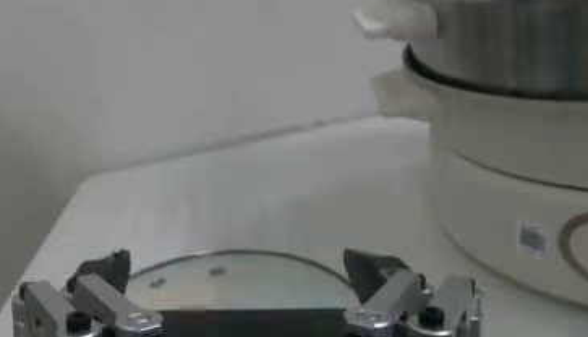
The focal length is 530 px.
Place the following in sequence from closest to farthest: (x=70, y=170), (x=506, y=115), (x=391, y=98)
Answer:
1. (x=506, y=115)
2. (x=391, y=98)
3. (x=70, y=170)

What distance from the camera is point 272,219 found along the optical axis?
540 millimetres

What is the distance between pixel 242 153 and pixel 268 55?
13.1 centimetres

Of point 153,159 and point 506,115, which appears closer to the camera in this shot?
point 506,115

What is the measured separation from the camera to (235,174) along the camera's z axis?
64.7 centimetres

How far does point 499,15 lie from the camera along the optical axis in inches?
12.24

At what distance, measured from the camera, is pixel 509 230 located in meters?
0.377

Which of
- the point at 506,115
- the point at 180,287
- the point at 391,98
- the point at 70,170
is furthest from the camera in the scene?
the point at 70,170

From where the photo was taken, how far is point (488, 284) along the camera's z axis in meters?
0.410

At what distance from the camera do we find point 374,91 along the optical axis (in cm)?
43.6

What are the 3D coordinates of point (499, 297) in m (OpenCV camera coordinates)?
(0.139, 0.087, 0.397)

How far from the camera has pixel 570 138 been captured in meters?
0.320

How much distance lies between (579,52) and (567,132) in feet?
0.152

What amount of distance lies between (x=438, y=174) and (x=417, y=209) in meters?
0.084

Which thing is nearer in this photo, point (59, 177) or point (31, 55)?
point (31, 55)

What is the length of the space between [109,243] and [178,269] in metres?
0.118

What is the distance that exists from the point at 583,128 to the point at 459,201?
0.381 ft

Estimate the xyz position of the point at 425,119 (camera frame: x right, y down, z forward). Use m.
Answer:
(0.091, -0.036, 0.396)

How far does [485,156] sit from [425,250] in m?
0.115

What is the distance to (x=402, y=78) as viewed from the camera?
16.39 inches

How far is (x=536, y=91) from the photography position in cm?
31.6

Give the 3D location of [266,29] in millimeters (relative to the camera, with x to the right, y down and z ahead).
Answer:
(-36, -178, 677)

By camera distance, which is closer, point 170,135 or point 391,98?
point 391,98
